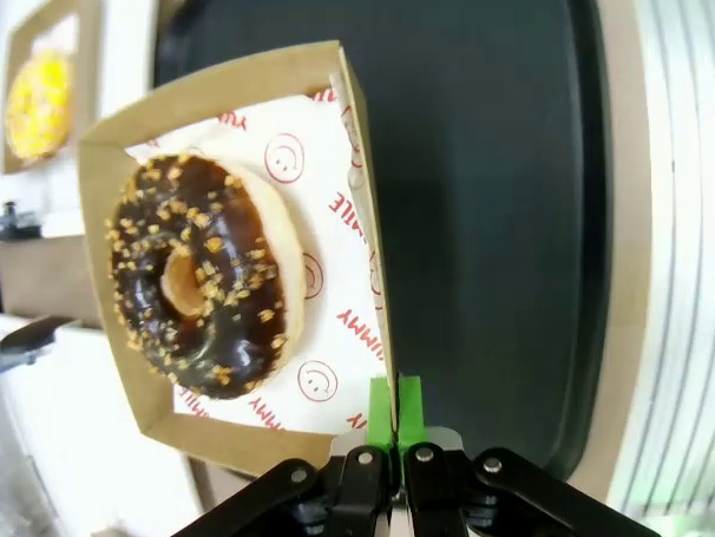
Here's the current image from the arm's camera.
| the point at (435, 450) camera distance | 10.1cm |
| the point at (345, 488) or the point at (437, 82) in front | the point at (345, 488) |
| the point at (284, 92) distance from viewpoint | 14.8cm |
